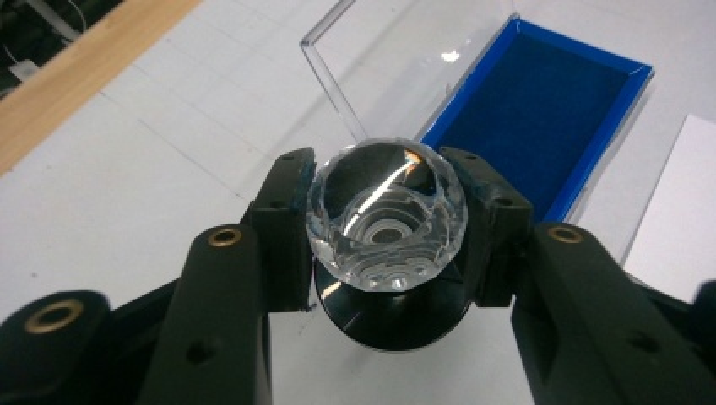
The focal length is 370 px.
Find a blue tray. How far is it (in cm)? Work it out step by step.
Pixel: (536, 112)
Edge pixels: (473, 70), (604, 150)
Size in the image = √((604 - 473)² + (150 - 70)²) = 153 px
Actual size ≈ 8.2 cm
Distance = focal length × actual size / size in the image = 370 × 8.2 / 153 = 19.8 cm
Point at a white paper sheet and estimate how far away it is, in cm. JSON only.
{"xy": [672, 255], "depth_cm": 17.5}
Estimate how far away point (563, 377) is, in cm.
6.1
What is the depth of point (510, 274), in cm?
8.7
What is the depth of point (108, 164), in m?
0.241
